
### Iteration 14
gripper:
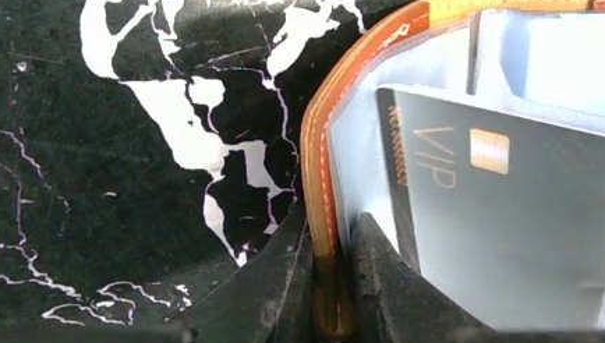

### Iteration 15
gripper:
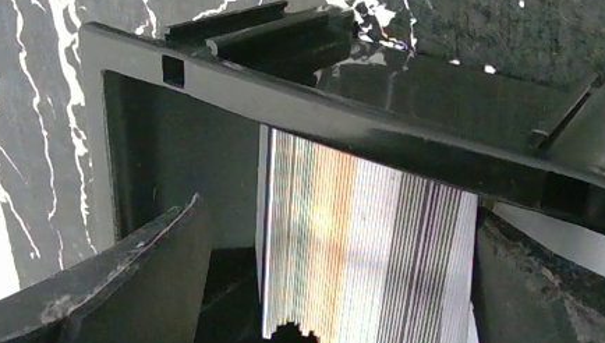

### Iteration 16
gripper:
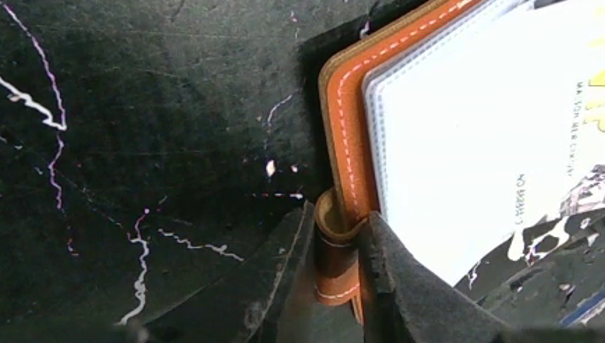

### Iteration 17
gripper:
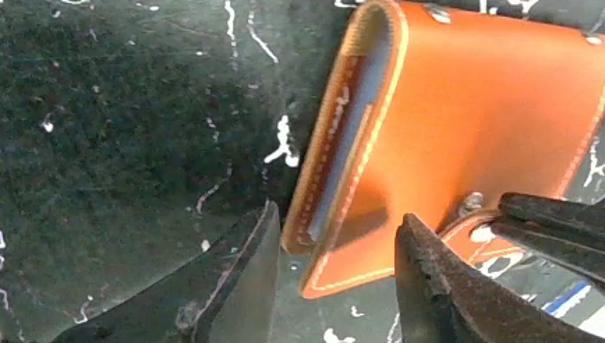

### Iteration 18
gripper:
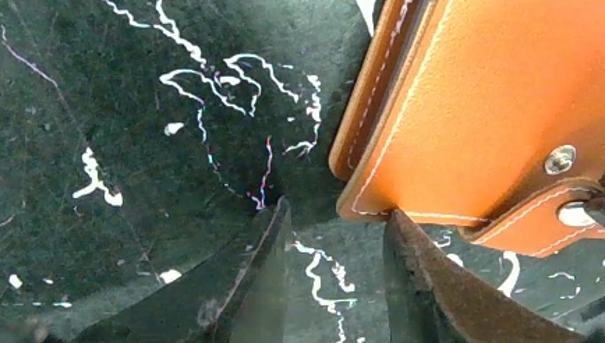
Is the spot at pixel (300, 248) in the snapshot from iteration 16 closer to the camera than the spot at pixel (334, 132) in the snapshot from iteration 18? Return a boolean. true
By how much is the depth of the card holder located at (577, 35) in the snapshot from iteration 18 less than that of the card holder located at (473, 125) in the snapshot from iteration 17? 29 millimeters
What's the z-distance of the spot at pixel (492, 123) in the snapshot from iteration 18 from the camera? 131 millimeters
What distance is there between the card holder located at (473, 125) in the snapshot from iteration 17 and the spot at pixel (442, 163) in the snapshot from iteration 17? 12 millimeters
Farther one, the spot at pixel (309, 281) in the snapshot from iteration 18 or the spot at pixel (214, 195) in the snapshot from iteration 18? the spot at pixel (309, 281) in the snapshot from iteration 18
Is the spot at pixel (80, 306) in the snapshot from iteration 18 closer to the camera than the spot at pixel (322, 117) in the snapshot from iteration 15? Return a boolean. false
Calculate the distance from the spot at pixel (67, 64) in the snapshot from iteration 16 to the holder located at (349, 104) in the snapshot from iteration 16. 56 millimeters
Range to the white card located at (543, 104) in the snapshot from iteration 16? 156 millimeters
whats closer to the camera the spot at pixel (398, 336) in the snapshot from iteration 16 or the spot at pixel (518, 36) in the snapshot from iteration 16 the spot at pixel (398, 336) in the snapshot from iteration 16
